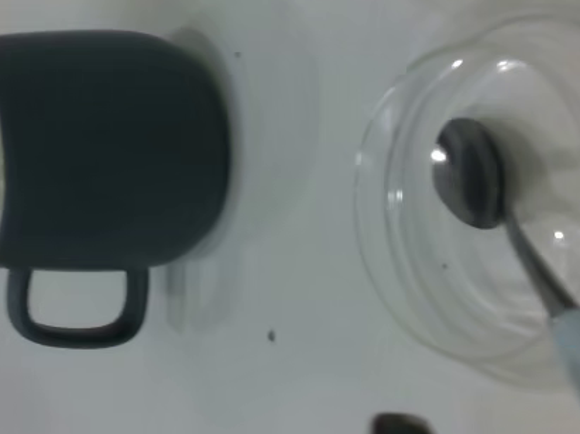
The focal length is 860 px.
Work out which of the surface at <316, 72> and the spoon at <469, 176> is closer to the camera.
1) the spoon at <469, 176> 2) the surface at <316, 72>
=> 1
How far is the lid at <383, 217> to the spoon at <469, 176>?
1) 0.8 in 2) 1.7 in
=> 2
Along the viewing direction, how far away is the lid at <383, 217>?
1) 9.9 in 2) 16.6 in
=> 1
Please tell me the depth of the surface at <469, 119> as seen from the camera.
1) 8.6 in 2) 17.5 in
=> 1
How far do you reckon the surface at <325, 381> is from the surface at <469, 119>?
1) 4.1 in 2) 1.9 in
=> 1
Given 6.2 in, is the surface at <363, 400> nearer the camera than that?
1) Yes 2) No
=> 2
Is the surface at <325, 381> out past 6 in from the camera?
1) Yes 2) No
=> 1
